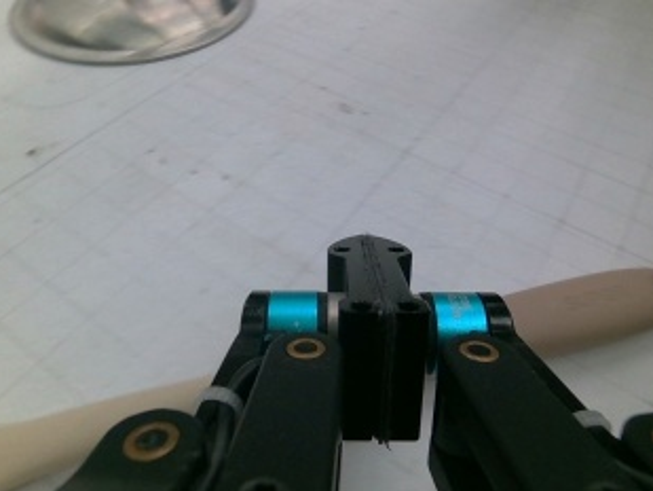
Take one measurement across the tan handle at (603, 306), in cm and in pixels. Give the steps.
True size ≈ 2.3 cm
Opposite edges: (596, 274), (612, 340)
Size in the image = √((612 - 596)² + (340 - 274)²) = 68 px
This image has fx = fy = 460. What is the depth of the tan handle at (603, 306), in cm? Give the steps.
Distance from the camera = focal length · true size / size in the image = 460 · 2.3 / 68 = 15.6 cm
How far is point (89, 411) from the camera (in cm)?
12.6
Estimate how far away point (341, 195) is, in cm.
19.1
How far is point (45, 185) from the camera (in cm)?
19.0
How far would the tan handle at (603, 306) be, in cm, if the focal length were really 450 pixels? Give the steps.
Distance from the camera = focal length · true size / size in the image = 450 · 2.3 / 68 = 15.2 cm
